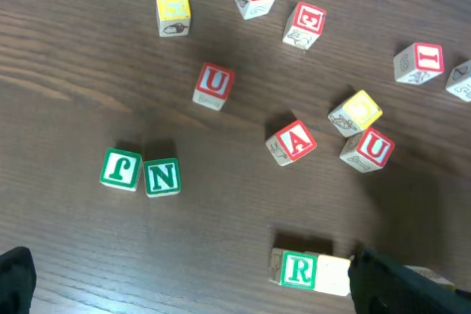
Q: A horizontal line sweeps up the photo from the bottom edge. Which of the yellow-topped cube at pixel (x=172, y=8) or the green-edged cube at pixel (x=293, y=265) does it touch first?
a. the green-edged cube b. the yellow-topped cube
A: a.
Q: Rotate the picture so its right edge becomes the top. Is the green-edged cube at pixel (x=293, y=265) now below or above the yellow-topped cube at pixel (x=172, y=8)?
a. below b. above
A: b.
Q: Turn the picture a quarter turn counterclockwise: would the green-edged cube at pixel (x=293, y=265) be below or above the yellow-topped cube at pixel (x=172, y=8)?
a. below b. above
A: b.
